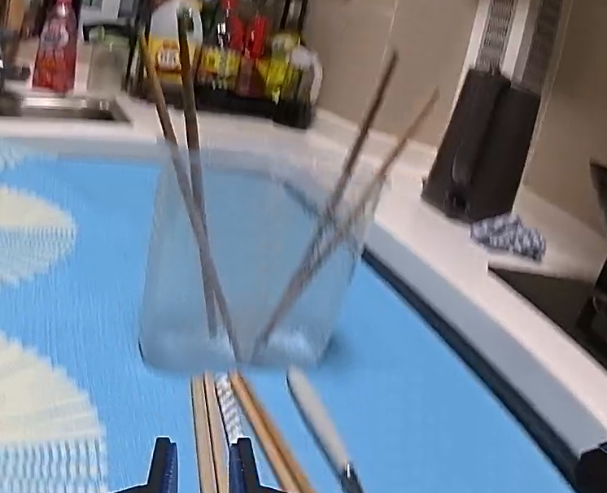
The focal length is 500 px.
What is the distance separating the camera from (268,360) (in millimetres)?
363

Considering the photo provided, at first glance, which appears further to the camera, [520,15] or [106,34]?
[106,34]

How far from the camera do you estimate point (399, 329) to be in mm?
475

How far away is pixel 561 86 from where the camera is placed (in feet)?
3.237

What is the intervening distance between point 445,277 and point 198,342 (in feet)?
0.934

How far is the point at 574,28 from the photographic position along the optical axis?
941mm

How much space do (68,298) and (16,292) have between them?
0.044 m

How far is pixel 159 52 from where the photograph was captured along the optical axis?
1.042 meters

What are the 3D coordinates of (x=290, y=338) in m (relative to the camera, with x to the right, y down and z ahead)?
(-0.009, 0.067, 0.365)

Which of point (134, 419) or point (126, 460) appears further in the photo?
point (134, 419)

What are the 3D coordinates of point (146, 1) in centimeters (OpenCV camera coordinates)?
(-33.9, -60.1, 105.9)

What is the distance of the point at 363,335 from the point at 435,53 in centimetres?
79.3

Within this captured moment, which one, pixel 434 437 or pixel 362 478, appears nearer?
pixel 362 478

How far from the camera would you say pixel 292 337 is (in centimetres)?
36.6

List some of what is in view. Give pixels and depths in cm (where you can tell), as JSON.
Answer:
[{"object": "black kettle", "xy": [485, 147], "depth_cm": 70.7}, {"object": "condiment rack", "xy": [228, 33], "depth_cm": 110.9}, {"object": "clear plastic cup", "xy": [251, 277]}, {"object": "blue cloth", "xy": [508, 237], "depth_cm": 69.8}, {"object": "blue patterned mat", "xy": [10, 384], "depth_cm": 26.0}]

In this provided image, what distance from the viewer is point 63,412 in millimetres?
257

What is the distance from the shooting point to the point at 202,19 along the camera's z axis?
1098mm

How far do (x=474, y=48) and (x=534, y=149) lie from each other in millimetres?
257
